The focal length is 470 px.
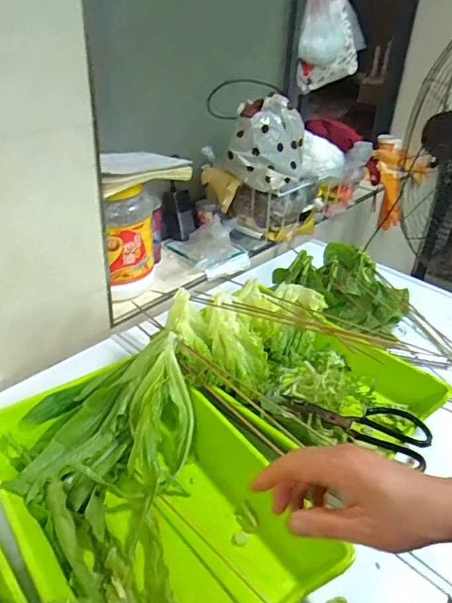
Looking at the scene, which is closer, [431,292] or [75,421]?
[75,421]

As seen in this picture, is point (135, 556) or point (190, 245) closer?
point (135, 556)

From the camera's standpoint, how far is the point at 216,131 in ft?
4.043

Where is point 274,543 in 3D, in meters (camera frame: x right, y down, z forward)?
(0.055, 0.270, 0.535)

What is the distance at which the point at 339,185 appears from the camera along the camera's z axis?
1.395 meters

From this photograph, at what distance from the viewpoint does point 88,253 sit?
819 mm

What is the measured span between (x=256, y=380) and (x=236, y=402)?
75 millimetres

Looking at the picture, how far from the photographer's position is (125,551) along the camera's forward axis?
1.711ft

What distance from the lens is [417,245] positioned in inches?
49.48

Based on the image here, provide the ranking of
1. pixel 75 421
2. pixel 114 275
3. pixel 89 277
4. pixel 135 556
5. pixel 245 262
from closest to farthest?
pixel 135 556 → pixel 75 421 → pixel 89 277 → pixel 114 275 → pixel 245 262

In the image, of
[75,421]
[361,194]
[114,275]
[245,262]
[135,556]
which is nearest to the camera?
[135,556]

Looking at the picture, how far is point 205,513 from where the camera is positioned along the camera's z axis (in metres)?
0.566

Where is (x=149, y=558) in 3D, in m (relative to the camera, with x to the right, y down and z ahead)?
(-0.082, 0.275, 0.516)

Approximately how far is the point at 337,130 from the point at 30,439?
3.654 ft

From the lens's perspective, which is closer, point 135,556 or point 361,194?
point 135,556

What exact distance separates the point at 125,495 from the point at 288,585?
20.7cm

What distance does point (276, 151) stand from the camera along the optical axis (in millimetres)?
1103

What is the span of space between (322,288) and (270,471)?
0.577 meters

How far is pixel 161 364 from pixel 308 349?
0.268m

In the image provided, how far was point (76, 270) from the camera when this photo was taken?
2.660 ft

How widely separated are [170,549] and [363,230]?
1532 millimetres

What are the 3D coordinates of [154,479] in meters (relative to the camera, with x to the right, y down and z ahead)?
(-0.084, 0.210, 0.565)

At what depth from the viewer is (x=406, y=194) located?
48.44 inches
